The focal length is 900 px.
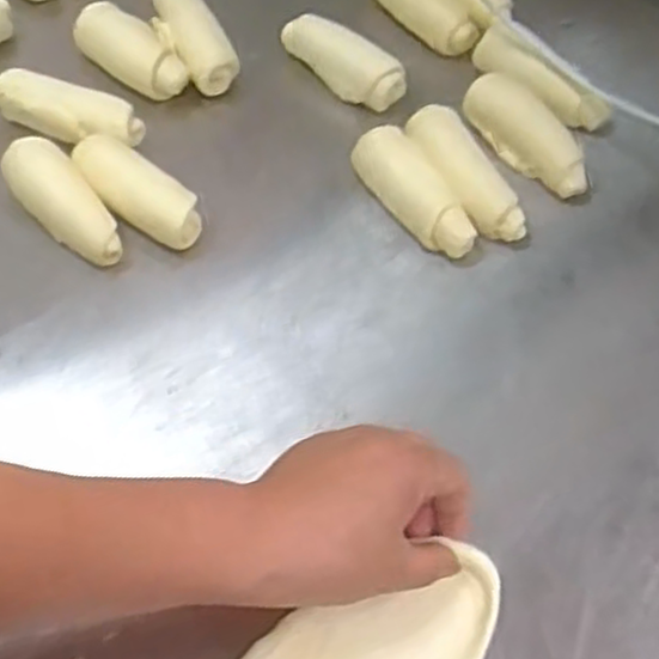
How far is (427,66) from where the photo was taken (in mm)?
651

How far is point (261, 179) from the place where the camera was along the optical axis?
57.0 centimetres

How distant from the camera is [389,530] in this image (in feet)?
1.247

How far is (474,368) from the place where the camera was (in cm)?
50.5

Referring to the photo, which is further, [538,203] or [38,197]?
[538,203]

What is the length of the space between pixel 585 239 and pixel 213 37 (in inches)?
10.79

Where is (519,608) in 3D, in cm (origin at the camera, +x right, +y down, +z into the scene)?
(8.7, 12.9, 43.4)

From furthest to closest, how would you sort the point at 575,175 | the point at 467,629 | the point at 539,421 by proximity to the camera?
the point at 575,175
the point at 539,421
the point at 467,629

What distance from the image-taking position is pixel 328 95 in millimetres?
628

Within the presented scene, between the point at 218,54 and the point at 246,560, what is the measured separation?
366 mm

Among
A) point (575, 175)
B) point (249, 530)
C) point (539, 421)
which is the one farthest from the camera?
point (575, 175)

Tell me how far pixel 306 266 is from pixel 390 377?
90 mm

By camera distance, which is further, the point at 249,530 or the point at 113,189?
the point at 113,189

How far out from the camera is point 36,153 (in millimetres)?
521

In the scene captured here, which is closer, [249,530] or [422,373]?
[249,530]

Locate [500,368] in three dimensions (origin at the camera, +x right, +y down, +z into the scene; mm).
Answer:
(92, 21, 506)

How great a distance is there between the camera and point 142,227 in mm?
516

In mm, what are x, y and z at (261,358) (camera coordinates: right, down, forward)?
(-38, 16, 496)

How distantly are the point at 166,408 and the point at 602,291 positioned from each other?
0.264 m

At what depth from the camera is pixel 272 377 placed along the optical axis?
0.490 metres

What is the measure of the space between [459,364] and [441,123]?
0.159m

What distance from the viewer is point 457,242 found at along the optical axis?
533 millimetres

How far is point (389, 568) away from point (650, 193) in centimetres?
33.6
